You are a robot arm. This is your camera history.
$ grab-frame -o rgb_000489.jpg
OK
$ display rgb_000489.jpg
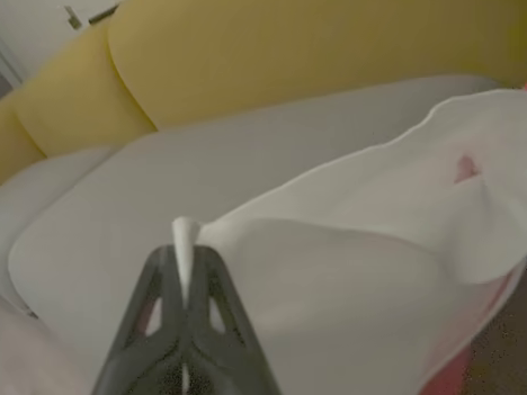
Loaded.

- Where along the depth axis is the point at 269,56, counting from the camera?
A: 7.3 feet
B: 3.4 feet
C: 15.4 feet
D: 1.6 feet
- B
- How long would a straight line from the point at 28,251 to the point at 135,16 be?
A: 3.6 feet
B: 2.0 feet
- B
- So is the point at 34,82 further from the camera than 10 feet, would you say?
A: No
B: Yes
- A
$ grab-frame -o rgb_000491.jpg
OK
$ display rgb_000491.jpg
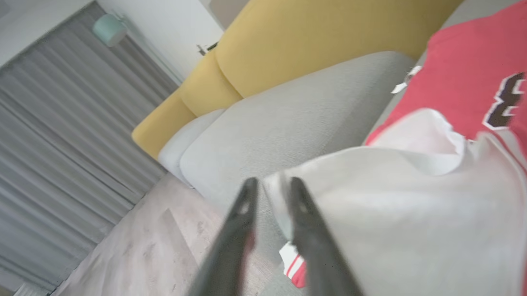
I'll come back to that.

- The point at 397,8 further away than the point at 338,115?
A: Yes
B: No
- A
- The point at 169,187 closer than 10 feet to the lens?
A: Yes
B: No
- A
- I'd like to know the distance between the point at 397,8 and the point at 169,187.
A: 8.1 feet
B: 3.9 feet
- A
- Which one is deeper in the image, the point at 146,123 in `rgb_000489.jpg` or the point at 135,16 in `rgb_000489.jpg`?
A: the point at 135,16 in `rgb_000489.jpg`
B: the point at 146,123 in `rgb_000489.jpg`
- B
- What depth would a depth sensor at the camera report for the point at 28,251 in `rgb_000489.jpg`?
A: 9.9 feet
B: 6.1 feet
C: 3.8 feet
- C
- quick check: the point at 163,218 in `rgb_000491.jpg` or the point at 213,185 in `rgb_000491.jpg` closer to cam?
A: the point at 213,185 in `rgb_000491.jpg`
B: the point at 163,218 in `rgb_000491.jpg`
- A
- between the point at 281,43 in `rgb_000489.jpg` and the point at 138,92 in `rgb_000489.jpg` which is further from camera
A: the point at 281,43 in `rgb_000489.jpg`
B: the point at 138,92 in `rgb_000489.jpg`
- B
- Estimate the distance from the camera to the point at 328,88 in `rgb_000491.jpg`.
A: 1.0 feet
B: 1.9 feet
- B
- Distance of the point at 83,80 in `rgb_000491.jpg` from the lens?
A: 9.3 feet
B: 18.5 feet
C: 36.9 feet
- A
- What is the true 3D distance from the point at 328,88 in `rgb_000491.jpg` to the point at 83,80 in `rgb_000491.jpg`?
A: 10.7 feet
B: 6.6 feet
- A
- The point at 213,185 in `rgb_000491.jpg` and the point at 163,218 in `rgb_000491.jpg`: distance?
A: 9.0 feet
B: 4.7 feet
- B
